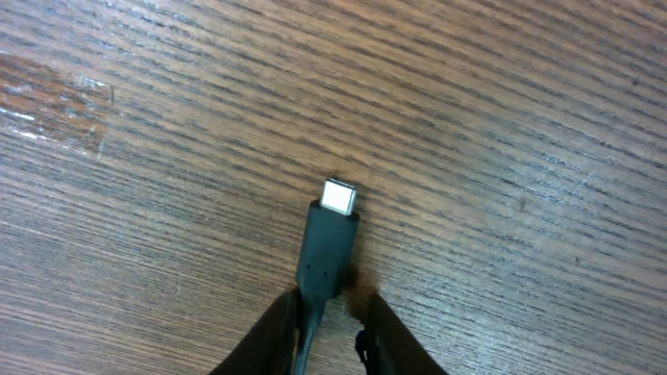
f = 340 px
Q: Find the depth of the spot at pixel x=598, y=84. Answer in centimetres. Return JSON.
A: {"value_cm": 7.5}
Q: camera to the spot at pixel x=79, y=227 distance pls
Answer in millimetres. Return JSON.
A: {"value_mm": 89}
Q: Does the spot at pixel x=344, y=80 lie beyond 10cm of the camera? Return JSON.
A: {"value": false}
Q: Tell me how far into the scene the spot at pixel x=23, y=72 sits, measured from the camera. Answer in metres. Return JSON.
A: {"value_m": 0.075}
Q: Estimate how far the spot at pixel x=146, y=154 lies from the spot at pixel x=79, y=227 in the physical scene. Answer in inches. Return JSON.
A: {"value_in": 1.2}
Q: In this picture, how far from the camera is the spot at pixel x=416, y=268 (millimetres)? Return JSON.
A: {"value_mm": 92}
